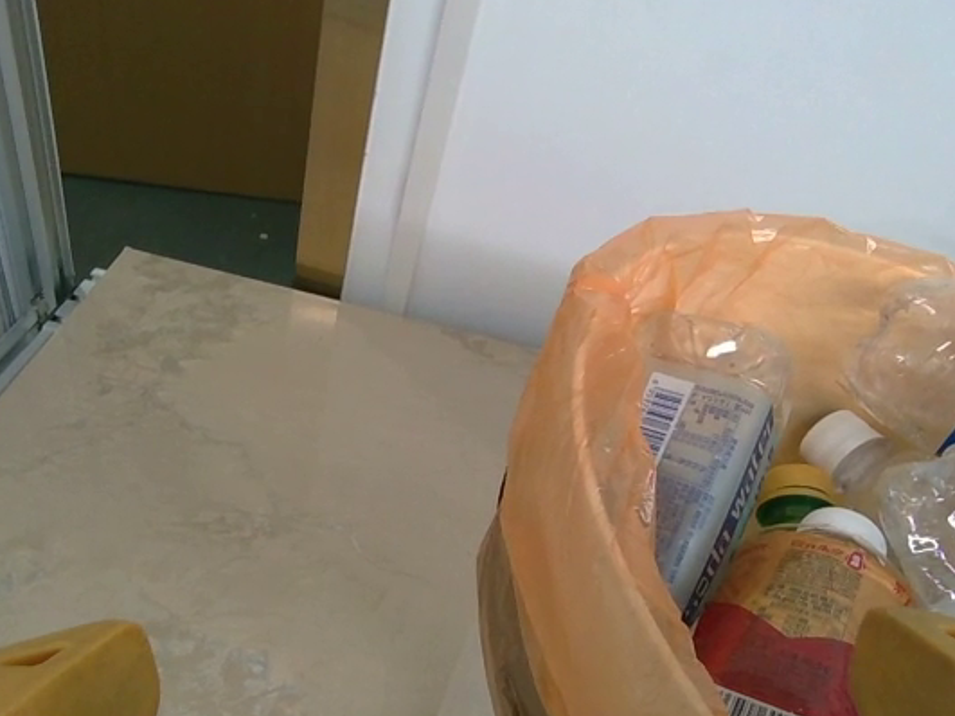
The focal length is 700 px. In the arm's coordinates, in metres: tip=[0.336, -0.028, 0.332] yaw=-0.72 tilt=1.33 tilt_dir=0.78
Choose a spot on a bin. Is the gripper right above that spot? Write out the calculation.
Bin: at (571, 502)
Where the gripper would land: below the picture
Gap right in the picture: about 0.022 m
Gap up in the picture: about 0.047 m
Picture right, in the arm's axes = (cos(yaw), sin(yaw)) = (cos(-0.72), sin(-0.72)) = (0.752, -0.659)
Picture up, in the arm's axes = (-sin(yaw), cos(yaw)) = (0.659, 0.752)
Move = gap right * picture right + gap up * picture up = 0.022 * (0.752, -0.659) + 0.047 * (0.659, 0.752) = (0.048, 0.021) m
New position = tip + move = (0.336, -0.028) + (0.048, 0.021) = (0.384, -0.007) m
Length of the move = sqrt(0.048^2 + 0.021^2) = 0.052 m
Lined up (within 0.02 m)? 0.052 >= 0.02, so no
